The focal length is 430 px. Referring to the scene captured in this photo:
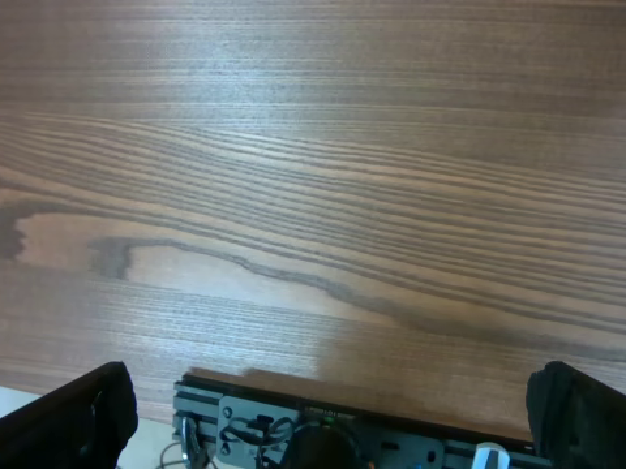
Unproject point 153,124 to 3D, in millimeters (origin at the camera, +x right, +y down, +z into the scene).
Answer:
(-144, -100, 391)

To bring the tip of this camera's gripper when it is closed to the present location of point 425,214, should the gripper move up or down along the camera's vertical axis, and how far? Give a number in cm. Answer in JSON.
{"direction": "up", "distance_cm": 5.1}

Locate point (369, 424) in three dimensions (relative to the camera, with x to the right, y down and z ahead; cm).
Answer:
(4.8, 16.0, 35.2)

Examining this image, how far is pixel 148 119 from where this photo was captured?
15.44 inches

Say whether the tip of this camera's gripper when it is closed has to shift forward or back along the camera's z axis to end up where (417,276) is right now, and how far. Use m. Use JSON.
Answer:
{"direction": "forward", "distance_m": 0.256}

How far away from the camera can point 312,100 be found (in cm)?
35.3

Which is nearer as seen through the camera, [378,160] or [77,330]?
[378,160]

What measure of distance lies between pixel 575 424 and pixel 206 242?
350 mm

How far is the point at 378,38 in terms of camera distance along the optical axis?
1.095 ft

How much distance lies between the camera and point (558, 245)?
32.1 cm

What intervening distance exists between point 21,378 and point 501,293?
497 millimetres

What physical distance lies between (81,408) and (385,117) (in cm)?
30.7

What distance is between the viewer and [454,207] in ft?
1.105

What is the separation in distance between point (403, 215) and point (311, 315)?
0.121 metres

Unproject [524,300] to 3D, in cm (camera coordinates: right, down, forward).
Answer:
(17.2, 5.3, 33.2)

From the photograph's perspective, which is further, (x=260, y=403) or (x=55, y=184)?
(x=55, y=184)

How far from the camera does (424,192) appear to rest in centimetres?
34.1

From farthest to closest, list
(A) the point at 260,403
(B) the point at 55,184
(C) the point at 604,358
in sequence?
(B) the point at 55,184 → (A) the point at 260,403 → (C) the point at 604,358

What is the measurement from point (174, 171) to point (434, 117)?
0.766 feet

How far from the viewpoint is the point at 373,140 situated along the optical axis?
34.5 centimetres

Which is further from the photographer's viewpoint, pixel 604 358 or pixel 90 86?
pixel 90 86

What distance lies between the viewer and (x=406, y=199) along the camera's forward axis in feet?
1.133

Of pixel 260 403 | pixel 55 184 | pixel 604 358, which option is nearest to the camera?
pixel 604 358

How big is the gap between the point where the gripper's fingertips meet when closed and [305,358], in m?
0.302

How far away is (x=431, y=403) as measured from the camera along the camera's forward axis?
0.363 metres

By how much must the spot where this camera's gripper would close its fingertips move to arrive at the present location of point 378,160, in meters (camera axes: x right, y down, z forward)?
(0.049, -0.095, 0.252)

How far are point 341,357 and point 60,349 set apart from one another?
0.973 feet
